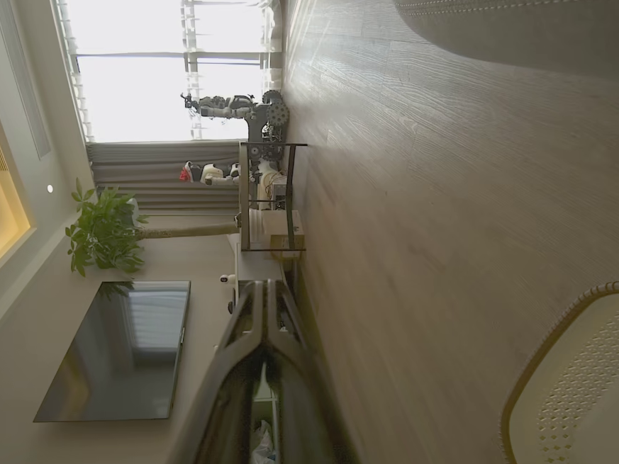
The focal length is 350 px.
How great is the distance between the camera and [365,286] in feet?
4.366

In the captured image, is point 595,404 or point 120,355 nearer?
point 595,404

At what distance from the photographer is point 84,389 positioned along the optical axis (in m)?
1.951

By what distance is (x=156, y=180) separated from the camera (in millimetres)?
3799

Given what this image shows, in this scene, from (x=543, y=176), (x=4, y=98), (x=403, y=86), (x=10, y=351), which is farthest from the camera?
(x=4, y=98)

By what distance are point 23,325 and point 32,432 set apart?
3.441 ft

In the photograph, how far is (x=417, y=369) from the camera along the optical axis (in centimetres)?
96.0

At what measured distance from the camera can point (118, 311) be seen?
2500 mm

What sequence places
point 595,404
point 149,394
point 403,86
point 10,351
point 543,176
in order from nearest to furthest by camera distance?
point 595,404 → point 543,176 → point 403,86 → point 149,394 → point 10,351

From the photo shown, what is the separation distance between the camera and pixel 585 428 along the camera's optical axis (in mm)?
433

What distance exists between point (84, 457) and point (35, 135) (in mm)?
3057

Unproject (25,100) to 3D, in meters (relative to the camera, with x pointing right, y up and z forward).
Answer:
(-2.714, 1.269, 3.045)

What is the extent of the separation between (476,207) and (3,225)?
12.620ft

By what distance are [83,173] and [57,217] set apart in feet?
1.871

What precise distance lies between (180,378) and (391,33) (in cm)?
206.8

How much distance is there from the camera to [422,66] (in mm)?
872

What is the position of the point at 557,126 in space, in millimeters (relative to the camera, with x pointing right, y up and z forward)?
(339, 145, 526)

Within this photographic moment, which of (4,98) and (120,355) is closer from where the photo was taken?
(120,355)

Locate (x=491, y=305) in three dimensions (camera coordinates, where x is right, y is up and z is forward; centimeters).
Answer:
(32.2, -13.3, 67.5)

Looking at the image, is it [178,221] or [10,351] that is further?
[178,221]

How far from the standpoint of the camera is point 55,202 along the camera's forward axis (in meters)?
3.529

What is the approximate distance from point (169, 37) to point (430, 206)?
3446mm

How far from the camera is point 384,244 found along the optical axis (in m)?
1.142
